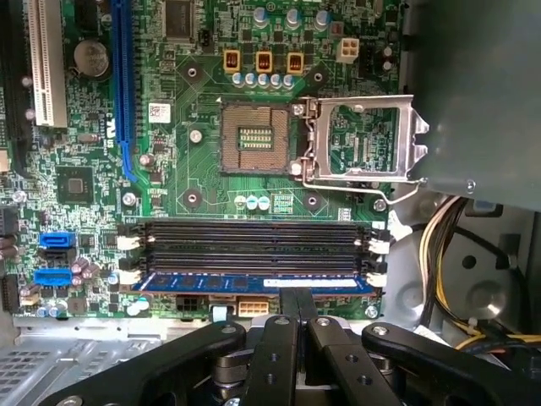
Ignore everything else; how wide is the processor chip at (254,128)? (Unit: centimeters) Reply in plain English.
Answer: Side to side, the width of the processor chip at (254,128) is about 4.0 cm.
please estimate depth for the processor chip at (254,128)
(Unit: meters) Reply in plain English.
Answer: Relative to the camera, the processor chip at (254,128) sits at a depth of 0.203 m.
